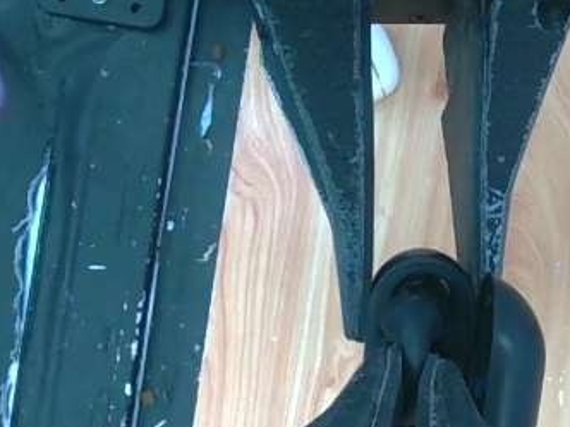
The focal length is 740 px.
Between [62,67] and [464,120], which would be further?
[62,67]

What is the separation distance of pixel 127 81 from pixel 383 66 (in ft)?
0.48

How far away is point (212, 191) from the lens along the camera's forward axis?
1.479 ft

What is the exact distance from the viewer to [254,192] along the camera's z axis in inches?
17.39

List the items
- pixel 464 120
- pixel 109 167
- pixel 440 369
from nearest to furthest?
pixel 440 369
pixel 464 120
pixel 109 167

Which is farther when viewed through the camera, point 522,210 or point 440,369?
point 522,210

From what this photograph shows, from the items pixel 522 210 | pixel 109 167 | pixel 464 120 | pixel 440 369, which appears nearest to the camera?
pixel 440 369

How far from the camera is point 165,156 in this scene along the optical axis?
45.2 centimetres

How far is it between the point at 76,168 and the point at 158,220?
0.05m

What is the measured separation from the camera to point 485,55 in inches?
5.18

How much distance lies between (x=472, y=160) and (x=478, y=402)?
0.05 meters

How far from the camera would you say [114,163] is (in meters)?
0.45

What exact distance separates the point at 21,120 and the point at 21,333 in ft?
0.39

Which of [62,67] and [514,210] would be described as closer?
[514,210]

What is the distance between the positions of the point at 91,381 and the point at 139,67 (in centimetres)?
18.1

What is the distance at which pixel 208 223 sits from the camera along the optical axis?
44.8cm

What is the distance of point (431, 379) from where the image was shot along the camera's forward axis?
123 millimetres

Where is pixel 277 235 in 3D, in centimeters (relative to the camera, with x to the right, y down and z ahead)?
(-0.3, 1.3, 43.7)

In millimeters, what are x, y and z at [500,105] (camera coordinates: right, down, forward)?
(41, -21, 137)

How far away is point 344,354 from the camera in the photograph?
42.6cm

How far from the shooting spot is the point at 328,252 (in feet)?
1.42

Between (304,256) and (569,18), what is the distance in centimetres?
31.5

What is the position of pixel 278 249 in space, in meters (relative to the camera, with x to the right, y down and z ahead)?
(-0.002, 0.021, 0.437)
